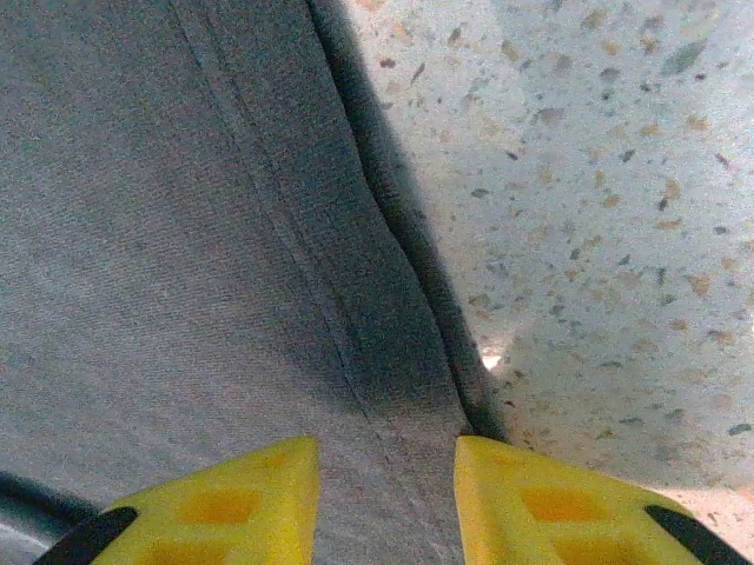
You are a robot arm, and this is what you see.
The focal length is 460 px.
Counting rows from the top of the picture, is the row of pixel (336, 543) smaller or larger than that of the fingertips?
larger
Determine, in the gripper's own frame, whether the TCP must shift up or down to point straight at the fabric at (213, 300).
up
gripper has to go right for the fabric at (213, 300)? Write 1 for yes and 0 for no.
0
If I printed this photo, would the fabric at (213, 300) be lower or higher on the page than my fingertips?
higher
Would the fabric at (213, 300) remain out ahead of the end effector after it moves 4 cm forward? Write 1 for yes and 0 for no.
0
